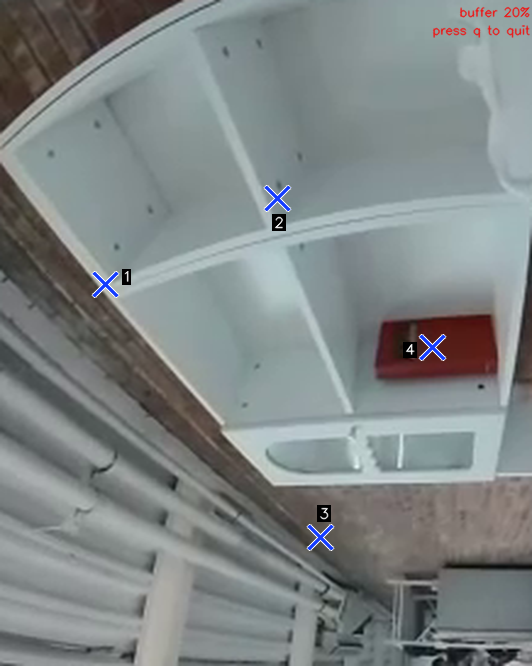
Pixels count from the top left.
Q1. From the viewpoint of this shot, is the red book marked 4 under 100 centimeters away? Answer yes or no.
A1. Yes.

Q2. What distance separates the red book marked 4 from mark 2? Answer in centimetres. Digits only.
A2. 43.2

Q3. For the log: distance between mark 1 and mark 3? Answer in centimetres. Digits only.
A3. 231.5

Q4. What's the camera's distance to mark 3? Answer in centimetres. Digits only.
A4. 231.5

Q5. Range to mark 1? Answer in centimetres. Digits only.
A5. 66.9

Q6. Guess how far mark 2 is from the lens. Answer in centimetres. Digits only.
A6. 53.7

